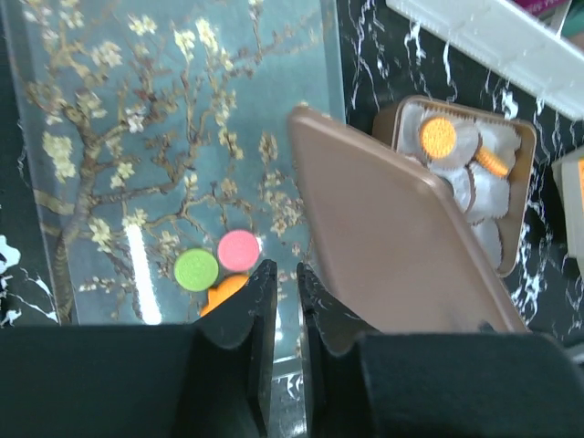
Q1. If one arm comes in from the left edge of the photo and another from the right, which arm is farther from the green disc located at x=195, y=265, right or left?
A1. right

Q2. Which side of the green disc located at x=195, y=265 would you tap to send it away from the middle of the picture, left or right?
A2. right

